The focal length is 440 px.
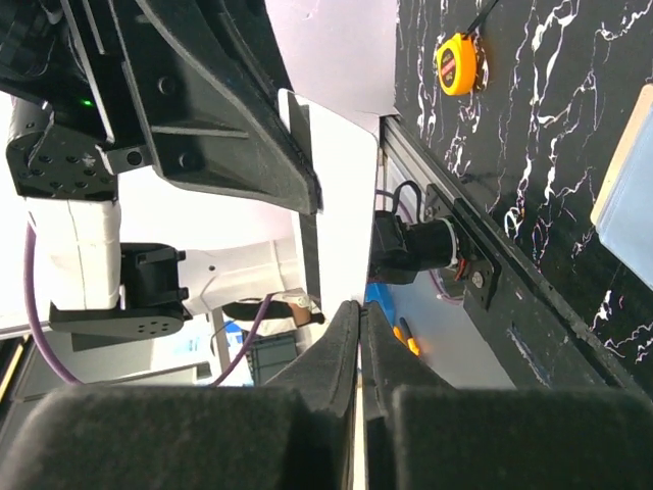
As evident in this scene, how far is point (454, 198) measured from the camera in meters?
0.56

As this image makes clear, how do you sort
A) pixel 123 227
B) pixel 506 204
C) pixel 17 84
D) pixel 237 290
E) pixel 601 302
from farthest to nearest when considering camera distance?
pixel 123 227 → pixel 237 290 → pixel 506 204 → pixel 601 302 → pixel 17 84

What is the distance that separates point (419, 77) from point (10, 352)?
3732mm

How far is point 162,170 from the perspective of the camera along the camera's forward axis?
0.601ft

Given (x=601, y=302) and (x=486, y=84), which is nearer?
(x=601, y=302)

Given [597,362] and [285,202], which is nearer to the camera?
[285,202]

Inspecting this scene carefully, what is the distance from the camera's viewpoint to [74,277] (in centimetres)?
39.2

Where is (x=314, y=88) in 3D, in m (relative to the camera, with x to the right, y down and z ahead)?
(-0.018, -0.255, 0.726)

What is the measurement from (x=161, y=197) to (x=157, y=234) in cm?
7.9

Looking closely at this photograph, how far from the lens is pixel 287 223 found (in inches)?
33.77

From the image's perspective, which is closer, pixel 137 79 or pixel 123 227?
pixel 137 79

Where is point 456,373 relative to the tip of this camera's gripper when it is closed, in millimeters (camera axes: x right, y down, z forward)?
(182, 170, 493)

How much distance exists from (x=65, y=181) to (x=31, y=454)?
0.30 m

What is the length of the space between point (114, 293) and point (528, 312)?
40.1 centimetres

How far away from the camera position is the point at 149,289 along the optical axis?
46.4 centimetres

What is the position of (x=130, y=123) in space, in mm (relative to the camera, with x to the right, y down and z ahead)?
(-82, -51, 194)

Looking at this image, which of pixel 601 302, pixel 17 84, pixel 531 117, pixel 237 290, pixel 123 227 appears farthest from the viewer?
pixel 123 227

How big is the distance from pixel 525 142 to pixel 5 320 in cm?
100.3

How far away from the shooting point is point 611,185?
28.1 centimetres

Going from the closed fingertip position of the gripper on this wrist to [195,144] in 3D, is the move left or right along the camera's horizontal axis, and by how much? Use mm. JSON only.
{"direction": "left", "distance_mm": 65}

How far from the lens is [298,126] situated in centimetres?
14.3

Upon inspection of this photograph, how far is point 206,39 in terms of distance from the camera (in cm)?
15.2

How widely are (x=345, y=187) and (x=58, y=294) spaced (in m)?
0.37

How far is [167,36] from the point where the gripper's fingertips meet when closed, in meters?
0.11

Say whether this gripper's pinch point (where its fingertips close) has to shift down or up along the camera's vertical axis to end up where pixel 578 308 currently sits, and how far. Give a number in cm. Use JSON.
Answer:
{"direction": "down", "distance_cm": 3.2}

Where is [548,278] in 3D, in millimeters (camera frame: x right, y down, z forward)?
(200, 30, 380)

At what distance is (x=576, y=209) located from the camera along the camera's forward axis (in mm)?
330
